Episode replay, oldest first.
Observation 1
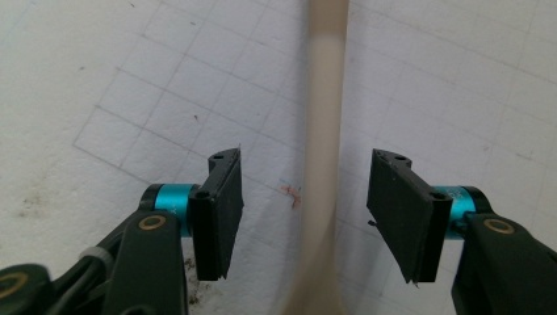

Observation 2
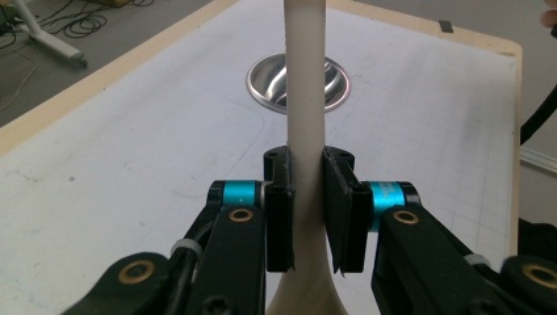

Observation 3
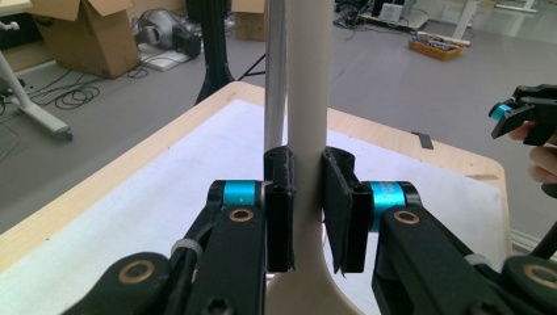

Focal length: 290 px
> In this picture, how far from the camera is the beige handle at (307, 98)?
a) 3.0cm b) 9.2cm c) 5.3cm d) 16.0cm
b
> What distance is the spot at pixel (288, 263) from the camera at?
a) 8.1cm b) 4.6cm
a
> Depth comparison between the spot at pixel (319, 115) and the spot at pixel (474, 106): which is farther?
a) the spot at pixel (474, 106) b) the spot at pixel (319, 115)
a
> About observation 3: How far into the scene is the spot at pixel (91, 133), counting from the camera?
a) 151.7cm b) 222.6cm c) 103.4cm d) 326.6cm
a
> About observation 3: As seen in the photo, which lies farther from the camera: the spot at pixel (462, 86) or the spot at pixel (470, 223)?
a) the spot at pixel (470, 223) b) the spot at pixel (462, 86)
b
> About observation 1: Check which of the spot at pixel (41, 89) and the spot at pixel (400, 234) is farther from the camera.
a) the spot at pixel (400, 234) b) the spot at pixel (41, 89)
b
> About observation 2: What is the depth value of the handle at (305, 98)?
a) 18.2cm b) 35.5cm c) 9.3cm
c
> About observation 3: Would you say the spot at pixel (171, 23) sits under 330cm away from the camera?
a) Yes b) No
a
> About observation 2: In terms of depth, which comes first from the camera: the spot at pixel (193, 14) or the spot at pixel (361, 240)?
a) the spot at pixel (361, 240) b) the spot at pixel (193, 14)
a
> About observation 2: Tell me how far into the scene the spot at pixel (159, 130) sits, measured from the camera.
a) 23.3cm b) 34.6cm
b
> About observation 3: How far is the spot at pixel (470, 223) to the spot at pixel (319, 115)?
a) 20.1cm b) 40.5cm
b
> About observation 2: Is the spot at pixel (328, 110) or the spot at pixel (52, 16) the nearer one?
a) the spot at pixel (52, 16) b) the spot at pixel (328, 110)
b
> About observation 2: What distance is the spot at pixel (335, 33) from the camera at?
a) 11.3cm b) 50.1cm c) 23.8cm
b
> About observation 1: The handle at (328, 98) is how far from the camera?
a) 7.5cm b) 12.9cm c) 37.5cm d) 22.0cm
b
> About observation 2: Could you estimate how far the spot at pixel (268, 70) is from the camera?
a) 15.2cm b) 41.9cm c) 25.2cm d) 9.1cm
b
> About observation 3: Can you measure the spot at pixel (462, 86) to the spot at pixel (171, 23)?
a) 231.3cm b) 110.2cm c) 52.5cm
a
